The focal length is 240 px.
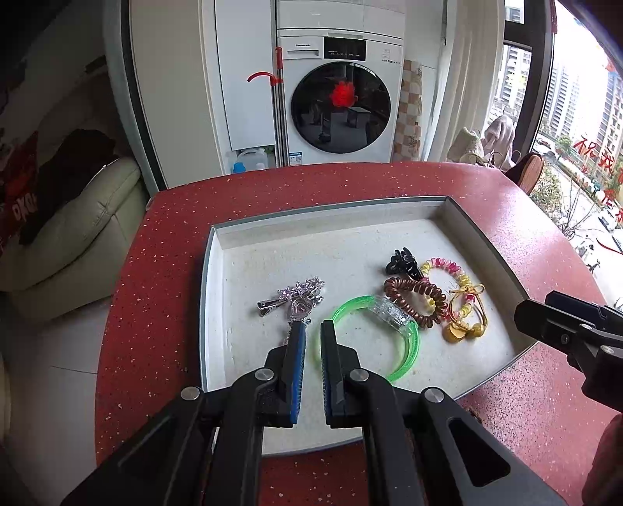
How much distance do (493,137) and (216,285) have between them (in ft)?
3.235

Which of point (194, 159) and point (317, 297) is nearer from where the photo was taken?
point (317, 297)

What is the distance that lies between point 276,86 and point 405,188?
0.709 metres

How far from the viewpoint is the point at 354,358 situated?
93mm

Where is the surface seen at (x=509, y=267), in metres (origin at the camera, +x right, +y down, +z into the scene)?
(0.205, 0.001, 0.191)

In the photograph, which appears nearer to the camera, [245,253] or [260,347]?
[260,347]

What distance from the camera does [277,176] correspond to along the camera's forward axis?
1.194ft

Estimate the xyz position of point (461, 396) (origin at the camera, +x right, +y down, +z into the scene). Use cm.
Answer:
(9.8, 8.6, 12.0)

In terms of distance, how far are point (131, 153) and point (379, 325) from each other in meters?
1.139

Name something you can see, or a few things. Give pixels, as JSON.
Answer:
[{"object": "green bangle", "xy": [383, 334]}]

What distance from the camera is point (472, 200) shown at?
333 millimetres

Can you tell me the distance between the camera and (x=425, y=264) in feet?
0.742

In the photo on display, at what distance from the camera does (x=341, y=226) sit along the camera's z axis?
268 millimetres

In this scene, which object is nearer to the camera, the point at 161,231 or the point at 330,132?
the point at 161,231

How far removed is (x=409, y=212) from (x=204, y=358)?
267 millimetres

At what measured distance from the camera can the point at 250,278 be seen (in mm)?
228

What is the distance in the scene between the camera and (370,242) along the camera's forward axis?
0.845ft

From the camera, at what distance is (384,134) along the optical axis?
1.102m
